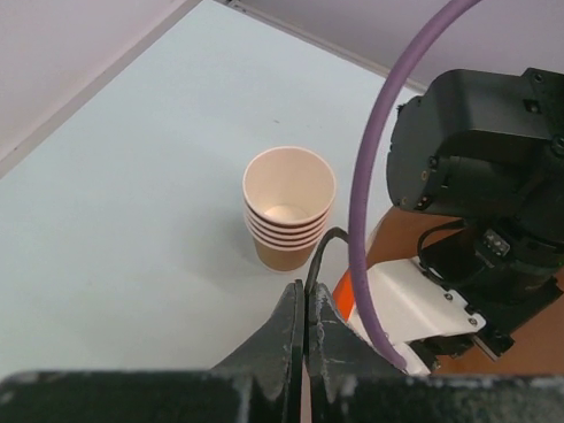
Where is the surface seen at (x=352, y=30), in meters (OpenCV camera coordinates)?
(0.119, -0.304, 0.766)

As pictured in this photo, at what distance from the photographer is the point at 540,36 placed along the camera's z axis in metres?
0.61

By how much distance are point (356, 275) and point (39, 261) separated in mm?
458

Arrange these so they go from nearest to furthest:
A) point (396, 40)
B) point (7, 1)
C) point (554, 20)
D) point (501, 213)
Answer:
1. point (501, 213)
2. point (7, 1)
3. point (554, 20)
4. point (396, 40)

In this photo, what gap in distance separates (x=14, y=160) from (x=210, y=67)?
0.30m

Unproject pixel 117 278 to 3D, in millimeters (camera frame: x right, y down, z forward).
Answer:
(-184, 76, 513)

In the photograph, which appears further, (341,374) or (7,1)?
(7,1)

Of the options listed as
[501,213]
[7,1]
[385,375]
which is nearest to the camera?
[385,375]

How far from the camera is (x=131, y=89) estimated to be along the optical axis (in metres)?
0.66

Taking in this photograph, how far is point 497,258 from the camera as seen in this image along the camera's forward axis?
24.4 cm

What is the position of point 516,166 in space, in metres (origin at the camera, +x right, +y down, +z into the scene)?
(0.106, -0.021, 0.197)

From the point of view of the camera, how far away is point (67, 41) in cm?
61.3

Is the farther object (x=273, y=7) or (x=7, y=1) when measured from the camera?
(x=273, y=7)

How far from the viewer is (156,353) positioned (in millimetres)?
472

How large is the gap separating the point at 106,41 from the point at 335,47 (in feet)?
1.18

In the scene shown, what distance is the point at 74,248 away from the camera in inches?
20.86

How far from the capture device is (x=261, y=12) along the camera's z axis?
80.9 centimetres

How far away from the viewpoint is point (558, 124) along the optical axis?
0.19 metres

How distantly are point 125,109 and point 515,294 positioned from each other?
0.56 metres

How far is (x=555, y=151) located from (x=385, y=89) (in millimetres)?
78

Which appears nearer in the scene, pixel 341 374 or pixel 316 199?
pixel 341 374

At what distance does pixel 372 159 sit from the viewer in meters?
0.17

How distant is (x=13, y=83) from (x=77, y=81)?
0.320 feet
